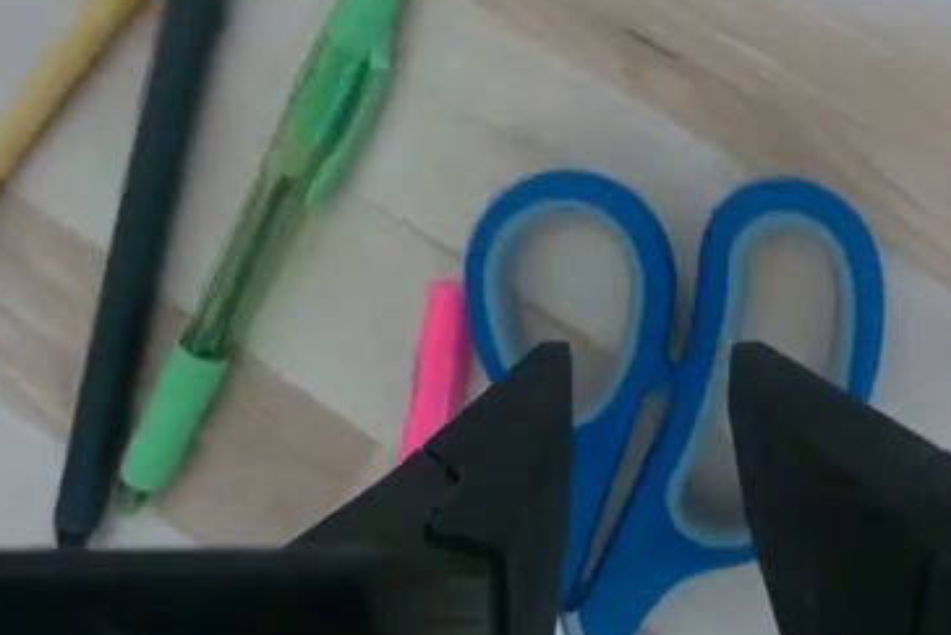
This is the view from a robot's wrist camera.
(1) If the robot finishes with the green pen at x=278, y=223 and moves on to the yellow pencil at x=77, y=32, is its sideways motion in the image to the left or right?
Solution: left
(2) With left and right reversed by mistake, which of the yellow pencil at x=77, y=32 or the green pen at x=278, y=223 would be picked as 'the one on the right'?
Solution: the yellow pencil
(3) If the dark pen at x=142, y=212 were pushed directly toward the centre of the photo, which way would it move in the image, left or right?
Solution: right
